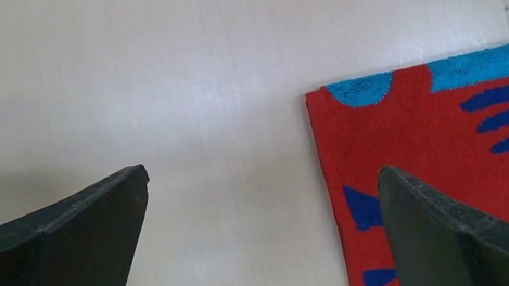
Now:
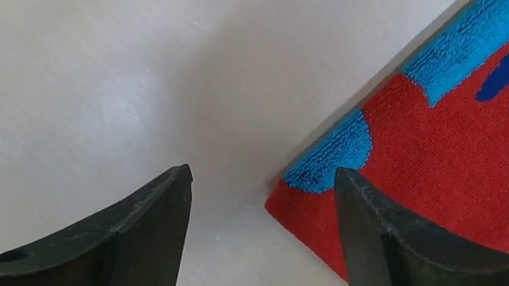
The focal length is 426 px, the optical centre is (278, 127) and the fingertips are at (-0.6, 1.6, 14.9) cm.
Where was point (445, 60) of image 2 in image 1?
[453, 66]
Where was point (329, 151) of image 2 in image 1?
[361, 82]
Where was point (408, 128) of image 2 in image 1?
[412, 96]
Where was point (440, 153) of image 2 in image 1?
[423, 126]
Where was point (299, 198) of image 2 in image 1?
[329, 100]
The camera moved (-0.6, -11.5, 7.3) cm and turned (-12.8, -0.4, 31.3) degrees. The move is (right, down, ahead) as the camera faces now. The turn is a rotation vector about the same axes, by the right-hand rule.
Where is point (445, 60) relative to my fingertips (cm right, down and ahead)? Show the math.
In image 1: (453, 66)
Lens distortion: small
Without the rotation = (453, 66) rotated by (12.8, 0.4, -31.3) degrees = (382, -125)
Parallax in y = -125 − 60 = -185 px
Pixels from centre = -125 − 127 = -252 px
Depth = (focal length × move down − pixels from centre × move ahead) ÷ parallax = (426 × (-11.5) − (-252) × 7.3) ÷ (-185) = (-4899 − (-1839.6)) ÷ (-185) = -3059.4 ÷ (-185) = 16.5 cm
Right of the camera = (x − centre x) × depth ÷ focal length = (445 − 278) × 16.5 ÷ 426 = 6.5 cm
Down from the camera = (y − centre y) × depth ÷ focal length = (60 − 127) × 16.5 ÷ 426 = -2.6 cm
Offset = (right, down, depth) − fingertips = (6.5, -2.6, 16.5) − (-0.6, 1.6, 14.9) = (7.1, -4.2, 1.6) cm
Between the fingers? no
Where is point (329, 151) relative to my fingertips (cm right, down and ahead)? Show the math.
In image 1: (361, 82)
Lens distortion: small
Without the rotation = (361, 82) rotated by (12.8, 0.4, -31.3) degrees = (305, -54)
Parallax in y = -54 − 151 = -205 px
Pixels from centre = -54 − 127 = -181 px
Depth = (focal length × move down − pixels from centre × move ahead) ÷ parallax = (426 × (-11.5) − (-181) × 7.3) ÷ (-205) = (-4899 − (-1321.3)) ÷ (-205) = -3577.7 ÷ (-205) = 17.5 cm
Right of the camera = (x − centre x) × depth ÷ focal length = (329 − 278) × 17.5 ÷ 426 = 2.1 cm
Down from the camera = (y − centre y) × depth ÷ focal length = (151 − 127) × 17.5 ÷ 426 = 1.0 cm
Offset = (right, down, depth) − fingertips = (2.1, 1.0, 17.5) − (-0.6, 1.6, 14.9) = (2.7, -0.6, 2.6) cm
Between the fingers? no
